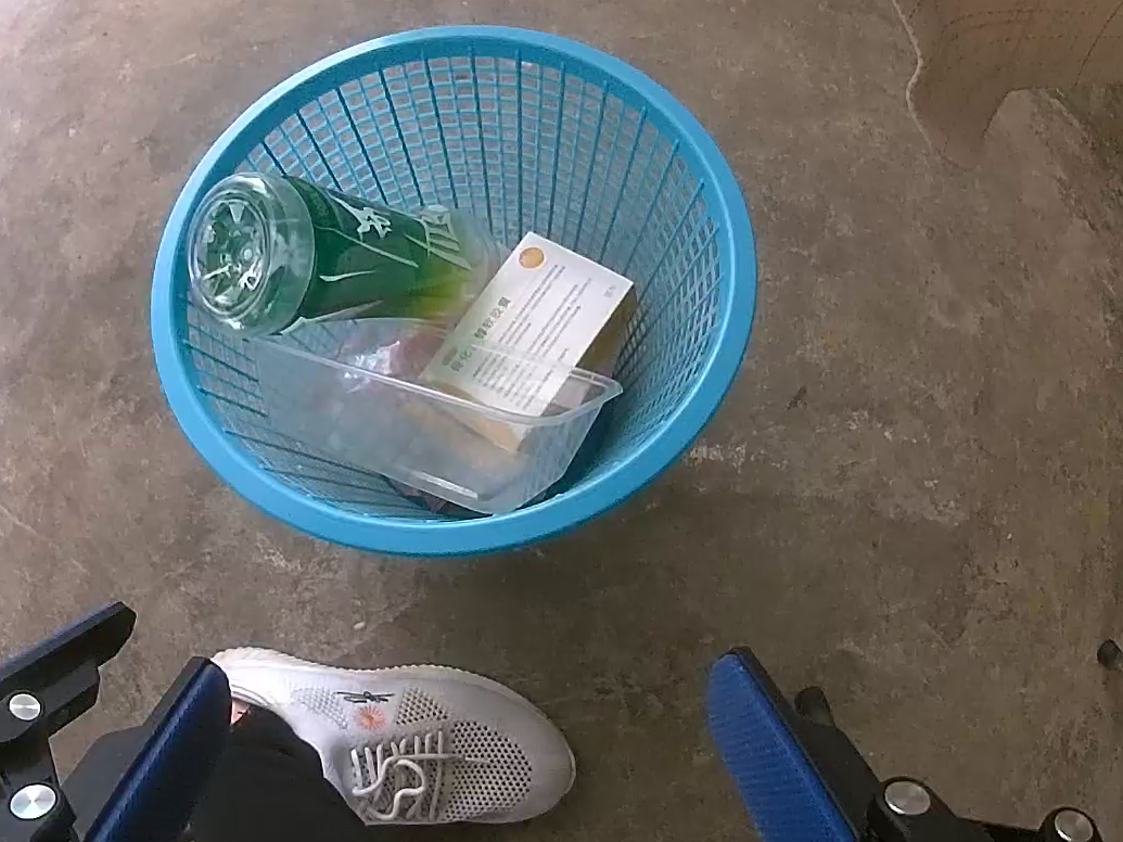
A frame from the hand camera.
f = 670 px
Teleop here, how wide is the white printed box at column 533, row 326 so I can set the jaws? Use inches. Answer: approx. 3.2 inches
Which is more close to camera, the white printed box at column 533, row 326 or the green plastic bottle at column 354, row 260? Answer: the green plastic bottle
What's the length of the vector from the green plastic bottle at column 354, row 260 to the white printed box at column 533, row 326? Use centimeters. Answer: approx. 11.0 centimeters
